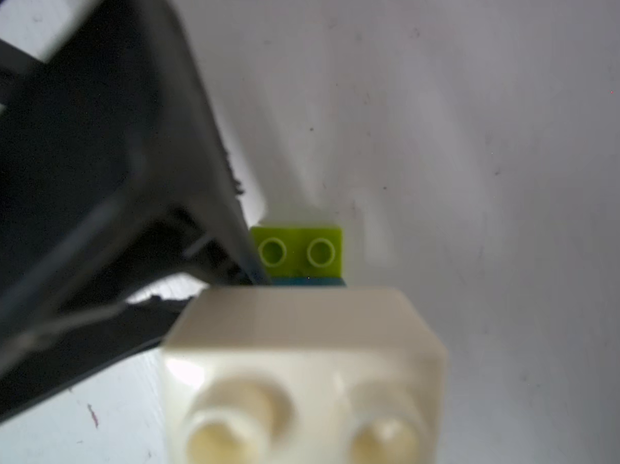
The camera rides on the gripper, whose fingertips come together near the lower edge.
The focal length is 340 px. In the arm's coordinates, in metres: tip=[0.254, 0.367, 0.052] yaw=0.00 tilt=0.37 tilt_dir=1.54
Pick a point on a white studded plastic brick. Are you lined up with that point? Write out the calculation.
White studded plastic brick: pixel (335, 454)
Spot straight below the gripper: (289, 369)
Error right in the picture ≈ 0.006 m
Error up in the picture ≈ 0.026 m (as if seen from straight overhead; perspective puts the point's pixel below the landing spot)
Picture right, in the arm's axes = (cos(yaw), sin(yaw)) = (cos(0.00), sin(0.00)) = (1.000, 0.000)
Picture up, in the arm's axes = (-sin(yaw), cos(yaw)) = (0.000, 1.000)
Move = error right × picture right + error up × picture up = 0.006 × (1.000, 0.000) + 0.026 × (0.000, 1.000) = (0.006, 0.026) m
Target = tip + move = (0.254, 0.367) + (0.006, 0.026) = (0.260, 0.393) m
Length of the move = √(0.006² + 0.026²) = 0.027 m
Lined up (within 0.02 m)? 0.027 ≥ 0.02, so no
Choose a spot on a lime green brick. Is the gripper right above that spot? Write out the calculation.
Lime green brick: pixel (297, 251)
Spot straight below the gripper: (289, 369)
Error right in the picture ≈ 0.002 m
Error up in the picture ≈ 0.047 m
Picture right, in the arm's axes = (cos(yaw), sin(yaw)) = (cos(0.00), sin(0.00)) = (1.000, 0.000)
Picture up, in the arm's axes = (-sin(yaw), cos(yaw)) = (0.000, 1.000)
Move = error right × picture right + error up × picture up = 0.002 × (1.000, 0.000) + 0.047 × (0.000, 1.000) = (0.002, 0.047) m
Target = tip + move = (0.254, 0.367) + (0.002, 0.047) = (0.256, 0.414) m
Length of the move = √(0.002² + 0.047²) = 0.047 m
Lined up (within 0.02 m)? 0.047 ≥ 0.02, so no
